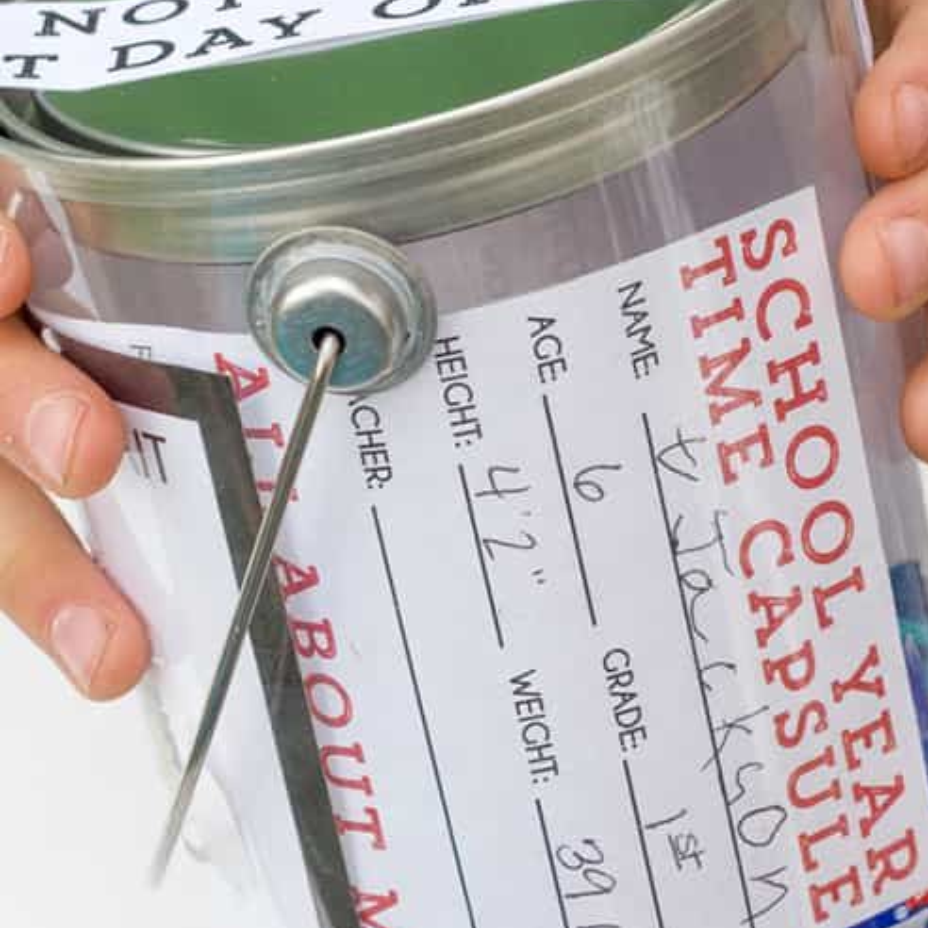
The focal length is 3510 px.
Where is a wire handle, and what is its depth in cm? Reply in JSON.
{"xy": [249, 600], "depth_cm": 42.1}
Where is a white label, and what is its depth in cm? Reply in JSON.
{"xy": [604, 636], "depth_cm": 42.7}
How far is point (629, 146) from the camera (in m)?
0.407
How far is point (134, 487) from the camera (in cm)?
44.2
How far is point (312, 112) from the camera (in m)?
0.427
